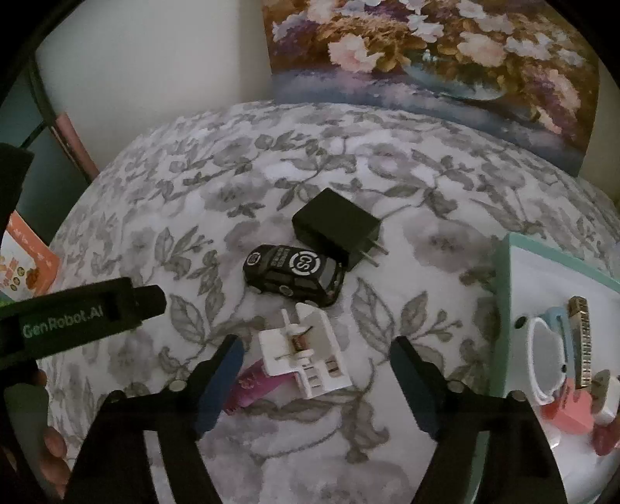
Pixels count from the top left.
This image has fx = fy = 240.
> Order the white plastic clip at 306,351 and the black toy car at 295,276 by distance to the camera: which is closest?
The white plastic clip.
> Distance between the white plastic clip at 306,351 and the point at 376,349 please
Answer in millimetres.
56 mm.
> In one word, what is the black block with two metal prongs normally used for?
Charging
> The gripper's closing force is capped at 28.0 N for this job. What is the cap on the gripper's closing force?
28.0 N
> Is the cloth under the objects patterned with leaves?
Yes, it is.
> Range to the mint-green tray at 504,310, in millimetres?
116 mm.
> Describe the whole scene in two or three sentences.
A gripper with two dark fingers reaches over a surface covered in grey floral cloth, where a black toy car, a black plug adapter, a white plastic piece and a pinkish-purple item sit close together. On the right, a green-rimmed tray with a white inside holds several small objects. A colourful picture of flowers is at the back.
